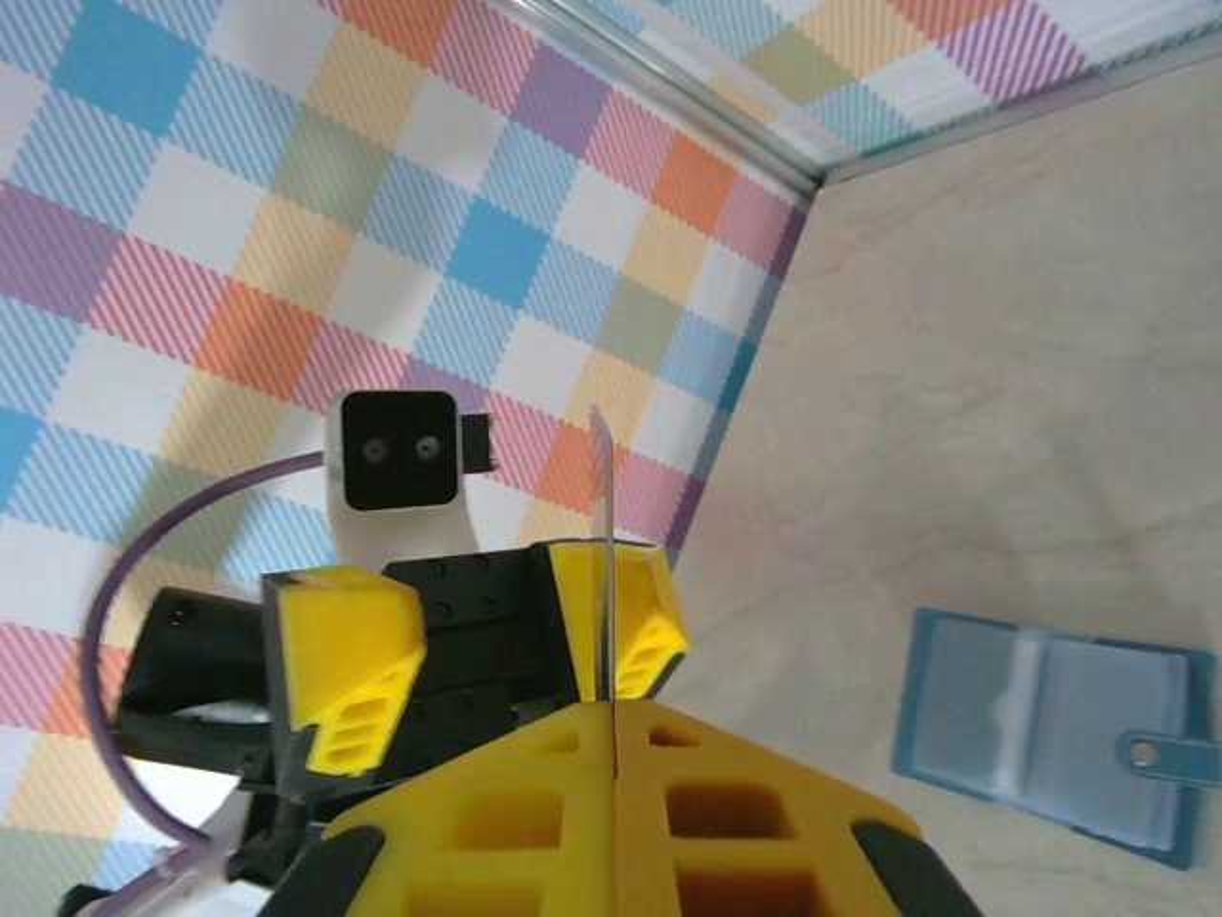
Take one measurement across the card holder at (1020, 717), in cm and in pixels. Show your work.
Actual span ≈ 9.9 cm
Edge pixels: (1048, 818), (1076, 637)
Span in pixels = √((1076 - 1048)² + (818 - 637)²) = 183 px
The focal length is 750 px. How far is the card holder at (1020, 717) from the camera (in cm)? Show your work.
Depth = focal length · actual span / span in pixels = 750 · 9.9 / 183 = 40.6 cm
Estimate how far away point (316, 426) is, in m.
0.721
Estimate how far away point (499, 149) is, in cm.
76.5
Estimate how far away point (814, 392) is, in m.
0.722
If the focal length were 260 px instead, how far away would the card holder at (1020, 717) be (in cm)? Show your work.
Depth = focal length · actual span / span in pixels = 260 · 9.9 / 183 = 14.1 cm
